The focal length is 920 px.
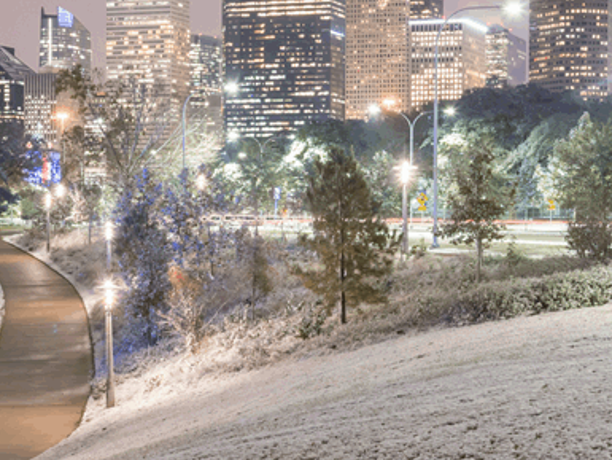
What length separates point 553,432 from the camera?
9278 millimetres

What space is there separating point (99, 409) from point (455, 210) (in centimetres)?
1360

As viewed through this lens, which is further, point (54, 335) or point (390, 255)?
point (54, 335)

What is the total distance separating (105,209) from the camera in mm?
47277

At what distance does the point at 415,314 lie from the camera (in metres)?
25.3

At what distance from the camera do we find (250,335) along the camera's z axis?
28.8 m

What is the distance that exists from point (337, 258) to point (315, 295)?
11.7 feet

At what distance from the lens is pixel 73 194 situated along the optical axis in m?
74.9

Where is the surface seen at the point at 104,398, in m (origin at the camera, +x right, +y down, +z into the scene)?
(-6.18, 5.14, 27.64)

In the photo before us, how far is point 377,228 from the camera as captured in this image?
26.6 metres

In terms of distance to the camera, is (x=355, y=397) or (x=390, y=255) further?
(x=390, y=255)

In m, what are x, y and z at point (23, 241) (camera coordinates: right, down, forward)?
(-23.09, 0.95, 73.76)

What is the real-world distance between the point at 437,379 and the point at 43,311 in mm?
32898

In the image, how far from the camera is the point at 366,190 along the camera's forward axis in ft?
88.3

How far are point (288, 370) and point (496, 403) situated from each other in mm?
11046

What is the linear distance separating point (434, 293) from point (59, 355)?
15695mm

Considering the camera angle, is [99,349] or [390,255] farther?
[99,349]

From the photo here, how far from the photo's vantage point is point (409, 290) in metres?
30.2

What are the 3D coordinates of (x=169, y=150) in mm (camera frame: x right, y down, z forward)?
(-9562, -5443, 63463)

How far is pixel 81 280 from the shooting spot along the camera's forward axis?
52268 millimetres

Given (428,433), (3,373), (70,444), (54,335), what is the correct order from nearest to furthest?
(428,433)
(70,444)
(3,373)
(54,335)

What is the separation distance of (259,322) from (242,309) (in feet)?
9.64

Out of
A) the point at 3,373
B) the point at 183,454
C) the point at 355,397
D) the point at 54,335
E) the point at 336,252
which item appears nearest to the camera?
the point at 183,454
